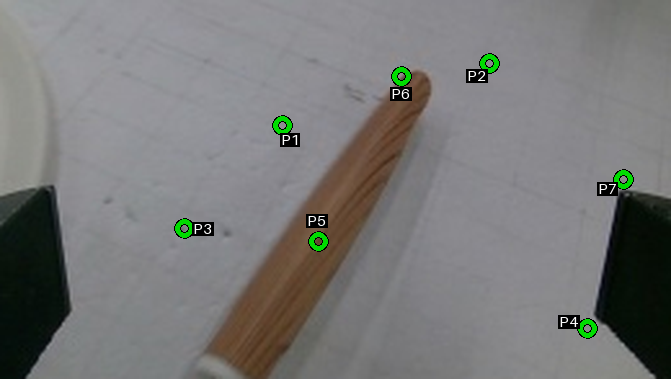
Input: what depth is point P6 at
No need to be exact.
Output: 22 cm.
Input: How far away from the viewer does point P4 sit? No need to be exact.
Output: 18 cm.
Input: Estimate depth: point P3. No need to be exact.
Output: 17 cm.
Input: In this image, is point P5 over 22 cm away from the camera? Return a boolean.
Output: False
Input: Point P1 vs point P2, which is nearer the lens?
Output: Point P1.
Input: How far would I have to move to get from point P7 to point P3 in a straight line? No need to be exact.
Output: 15 cm.
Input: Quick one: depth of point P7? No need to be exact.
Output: 21 cm.
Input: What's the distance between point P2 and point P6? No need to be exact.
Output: 4 cm.
